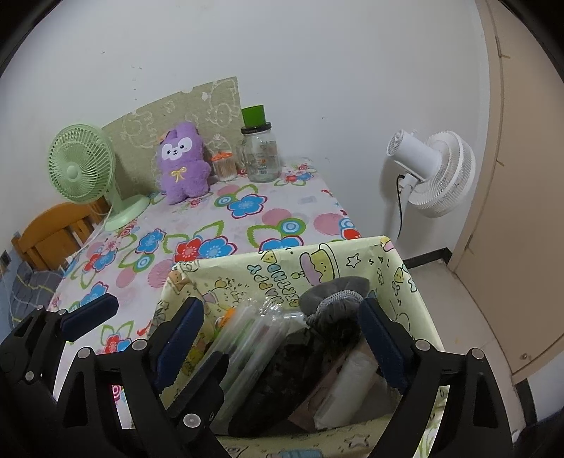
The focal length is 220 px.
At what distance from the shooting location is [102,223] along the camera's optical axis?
537 mm

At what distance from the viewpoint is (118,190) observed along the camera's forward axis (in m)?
0.506

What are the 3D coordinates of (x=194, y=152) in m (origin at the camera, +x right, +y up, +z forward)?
(-0.220, 0.230, 0.494)

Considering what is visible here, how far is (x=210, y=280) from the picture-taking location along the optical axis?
189 mm

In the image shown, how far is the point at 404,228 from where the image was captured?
0.895 meters

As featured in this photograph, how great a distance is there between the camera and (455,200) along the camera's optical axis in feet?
1.412

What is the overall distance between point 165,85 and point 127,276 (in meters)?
0.518

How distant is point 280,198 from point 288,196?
18mm

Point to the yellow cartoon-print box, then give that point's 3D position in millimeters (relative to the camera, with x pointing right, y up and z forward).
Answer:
(226, 282), at (-49, -37, 191)

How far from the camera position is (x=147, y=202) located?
1.820 ft

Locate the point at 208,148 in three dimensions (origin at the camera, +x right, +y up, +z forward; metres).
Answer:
(-0.215, 0.276, 0.579)

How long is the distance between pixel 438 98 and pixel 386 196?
0.468 m

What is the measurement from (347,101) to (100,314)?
0.719 m

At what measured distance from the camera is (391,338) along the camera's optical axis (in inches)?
2.96

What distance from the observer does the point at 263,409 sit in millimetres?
117

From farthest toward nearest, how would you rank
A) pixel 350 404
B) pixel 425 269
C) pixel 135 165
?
pixel 425 269 > pixel 135 165 > pixel 350 404

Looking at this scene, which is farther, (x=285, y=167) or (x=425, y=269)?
(x=425, y=269)

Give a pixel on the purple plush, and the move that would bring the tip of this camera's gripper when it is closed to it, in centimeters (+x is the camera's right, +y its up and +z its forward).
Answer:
(183, 159), offset (-24.4, 24.5, 35.2)

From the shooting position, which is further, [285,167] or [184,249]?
[285,167]
